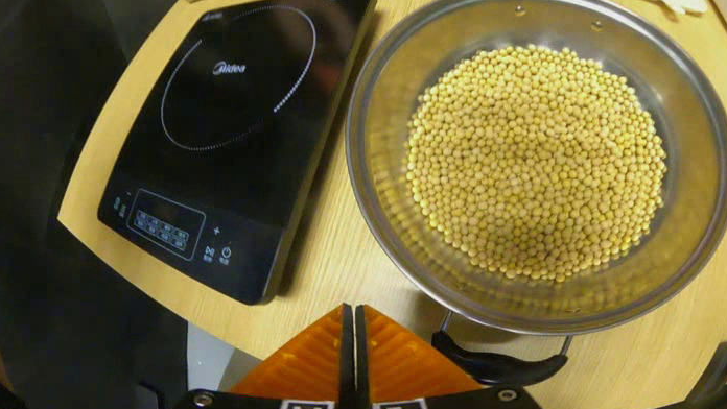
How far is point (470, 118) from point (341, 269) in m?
0.163

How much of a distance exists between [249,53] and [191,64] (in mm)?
80

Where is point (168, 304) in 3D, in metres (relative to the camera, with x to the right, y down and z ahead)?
(-0.192, 0.120, 0.283)

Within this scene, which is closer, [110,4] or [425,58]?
[425,58]

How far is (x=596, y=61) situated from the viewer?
0.651 feet

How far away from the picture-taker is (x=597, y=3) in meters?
0.157

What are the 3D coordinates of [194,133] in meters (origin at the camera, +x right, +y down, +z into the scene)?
(-0.150, -0.069, 0.263)

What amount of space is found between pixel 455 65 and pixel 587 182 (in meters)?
0.148

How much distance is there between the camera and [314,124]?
0.771 ft

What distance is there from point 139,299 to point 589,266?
1072 mm

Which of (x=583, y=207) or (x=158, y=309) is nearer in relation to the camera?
(x=583, y=207)

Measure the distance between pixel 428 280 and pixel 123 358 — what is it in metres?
1.107

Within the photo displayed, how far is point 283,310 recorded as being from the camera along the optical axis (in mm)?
255

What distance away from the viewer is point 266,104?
0.824ft

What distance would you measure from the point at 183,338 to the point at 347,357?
1.232 m

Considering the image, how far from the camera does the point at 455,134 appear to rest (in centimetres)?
23.7

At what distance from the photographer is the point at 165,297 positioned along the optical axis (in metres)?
0.285

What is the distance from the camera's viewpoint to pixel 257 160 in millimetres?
238

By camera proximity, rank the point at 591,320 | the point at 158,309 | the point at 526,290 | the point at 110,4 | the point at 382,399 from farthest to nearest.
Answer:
the point at 158,309 → the point at 110,4 → the point at 526,290 → the point at 591,320 → the point at 382,399

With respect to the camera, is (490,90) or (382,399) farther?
(490,90)

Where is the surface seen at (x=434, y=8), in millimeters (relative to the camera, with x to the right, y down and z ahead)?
(56, -165, 207)

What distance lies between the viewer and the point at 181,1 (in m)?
0.455

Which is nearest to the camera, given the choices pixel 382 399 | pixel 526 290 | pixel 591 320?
pixel 382 399
